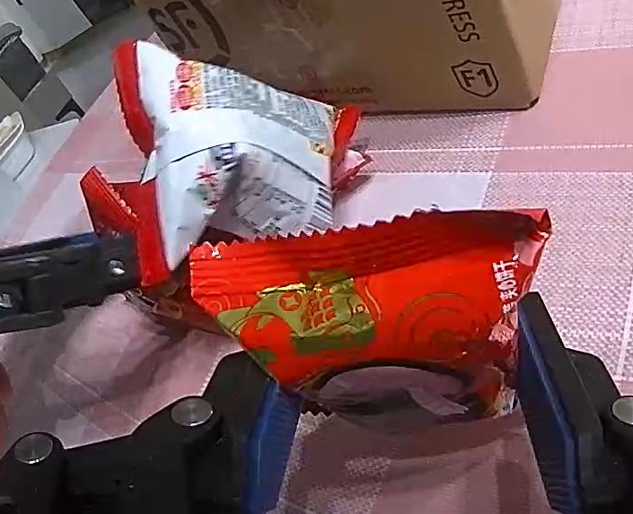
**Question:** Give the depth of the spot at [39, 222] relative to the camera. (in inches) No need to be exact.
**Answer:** About 18 in.

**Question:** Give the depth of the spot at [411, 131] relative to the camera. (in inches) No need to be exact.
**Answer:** About 11 in.

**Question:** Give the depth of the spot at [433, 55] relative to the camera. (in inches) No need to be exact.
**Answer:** About 9 in.

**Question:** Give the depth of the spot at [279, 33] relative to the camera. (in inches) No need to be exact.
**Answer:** About 11 in.

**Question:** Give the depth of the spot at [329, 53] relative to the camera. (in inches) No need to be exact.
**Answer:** About 10 in.

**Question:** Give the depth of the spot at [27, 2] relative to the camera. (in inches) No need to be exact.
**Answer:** About 121 in.

